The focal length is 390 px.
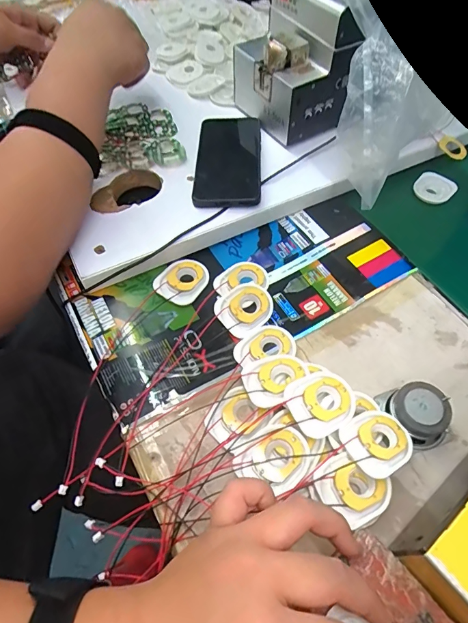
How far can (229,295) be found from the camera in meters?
0.407

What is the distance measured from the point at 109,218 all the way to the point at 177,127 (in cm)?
17.8

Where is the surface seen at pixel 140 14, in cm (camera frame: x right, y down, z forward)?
(-15.7, -49.8, 65.5)

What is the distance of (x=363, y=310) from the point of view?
0.408m

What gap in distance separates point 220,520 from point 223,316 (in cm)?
19.4

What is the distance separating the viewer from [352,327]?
1.314 feet

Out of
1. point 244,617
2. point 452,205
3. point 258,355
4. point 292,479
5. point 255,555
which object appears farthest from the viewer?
point 452,205

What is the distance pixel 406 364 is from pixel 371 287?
0.293 feet

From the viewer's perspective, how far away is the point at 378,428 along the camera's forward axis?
0.324 meters

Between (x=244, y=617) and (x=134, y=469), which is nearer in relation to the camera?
(x=244, y=617)

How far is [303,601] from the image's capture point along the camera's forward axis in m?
0.205

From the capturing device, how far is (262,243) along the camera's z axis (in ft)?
1.525

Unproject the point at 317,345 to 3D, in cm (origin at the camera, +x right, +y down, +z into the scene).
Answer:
(8.3, 3.4, 39.1)

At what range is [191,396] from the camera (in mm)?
356

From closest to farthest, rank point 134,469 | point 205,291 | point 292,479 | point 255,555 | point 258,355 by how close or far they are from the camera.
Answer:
1. point 255,555
2. point 292,479
3. point 134,469
4. point 258,355
5. point 205,291

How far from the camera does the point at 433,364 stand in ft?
1.229

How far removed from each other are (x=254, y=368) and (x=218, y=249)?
0.161 m

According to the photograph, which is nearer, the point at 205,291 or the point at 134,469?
the point at 134,469

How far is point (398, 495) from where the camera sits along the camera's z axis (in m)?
0.315

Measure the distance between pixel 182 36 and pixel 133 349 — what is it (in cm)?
57.7

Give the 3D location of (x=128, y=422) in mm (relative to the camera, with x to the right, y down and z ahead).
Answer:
(-91, 96, 345)

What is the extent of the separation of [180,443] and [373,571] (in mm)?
168

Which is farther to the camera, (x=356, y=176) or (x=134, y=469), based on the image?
(x=356, y=176)
